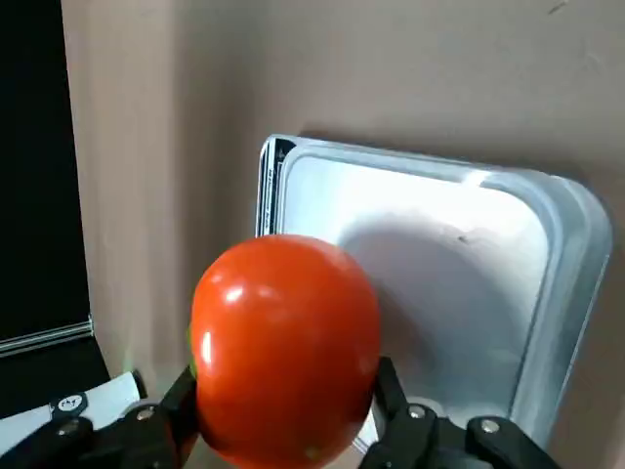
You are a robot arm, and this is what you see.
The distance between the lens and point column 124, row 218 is 68.1 cm.
